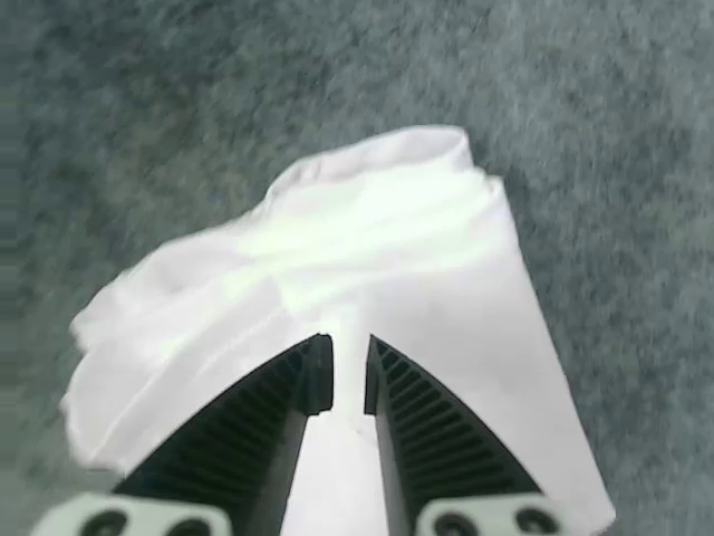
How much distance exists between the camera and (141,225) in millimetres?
162

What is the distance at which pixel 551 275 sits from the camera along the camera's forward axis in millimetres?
180

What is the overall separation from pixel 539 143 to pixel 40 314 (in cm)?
17.5

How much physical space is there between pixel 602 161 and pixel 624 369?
0.082 meters

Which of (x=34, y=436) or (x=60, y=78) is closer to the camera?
(x=60, y=78)

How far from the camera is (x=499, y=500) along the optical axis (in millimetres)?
76

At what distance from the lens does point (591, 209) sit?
0.574ft

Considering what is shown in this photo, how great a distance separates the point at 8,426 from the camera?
0.179 m

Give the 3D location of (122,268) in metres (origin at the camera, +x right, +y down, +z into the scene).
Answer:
(-0.080, 0.000, 0.165)

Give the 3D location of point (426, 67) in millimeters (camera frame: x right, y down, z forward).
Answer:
(18, -62, 156)

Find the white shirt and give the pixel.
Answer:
[391,247]

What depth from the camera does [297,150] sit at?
0.521ft

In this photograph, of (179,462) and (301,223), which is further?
(301,223)

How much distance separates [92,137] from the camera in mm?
152

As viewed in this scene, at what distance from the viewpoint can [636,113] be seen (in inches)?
6.55

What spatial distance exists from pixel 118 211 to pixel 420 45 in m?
0.107

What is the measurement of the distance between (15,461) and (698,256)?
0.857 ft

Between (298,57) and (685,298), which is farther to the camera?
(685,298)
